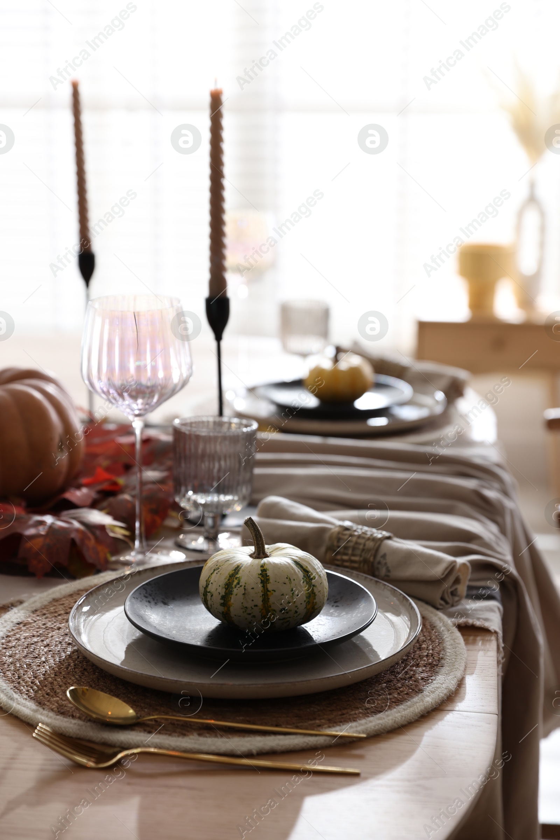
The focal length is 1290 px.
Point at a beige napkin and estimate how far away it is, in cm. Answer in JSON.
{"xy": [365, 551], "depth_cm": 112.7}
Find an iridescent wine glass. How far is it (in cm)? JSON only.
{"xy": [134, 368], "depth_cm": 116.3}
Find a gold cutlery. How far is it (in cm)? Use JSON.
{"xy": [113, 754], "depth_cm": 85.3}
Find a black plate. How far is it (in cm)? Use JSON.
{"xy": [222, 641], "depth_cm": 94.4}
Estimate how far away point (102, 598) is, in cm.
103.1
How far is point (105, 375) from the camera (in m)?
1.159
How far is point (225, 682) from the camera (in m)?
0.887
